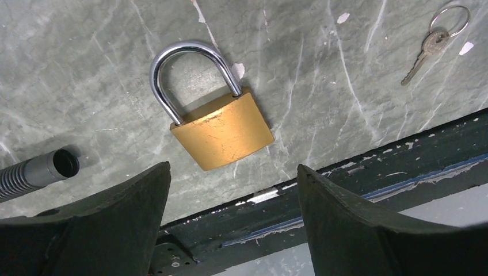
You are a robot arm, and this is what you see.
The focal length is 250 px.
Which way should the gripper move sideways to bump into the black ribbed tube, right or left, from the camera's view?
left

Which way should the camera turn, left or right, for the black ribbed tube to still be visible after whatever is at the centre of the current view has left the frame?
left

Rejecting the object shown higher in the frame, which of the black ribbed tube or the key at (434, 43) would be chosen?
the black ribbed tube

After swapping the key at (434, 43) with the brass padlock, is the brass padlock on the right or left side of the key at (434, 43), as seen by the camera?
right

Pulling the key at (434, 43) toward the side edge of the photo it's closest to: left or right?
right

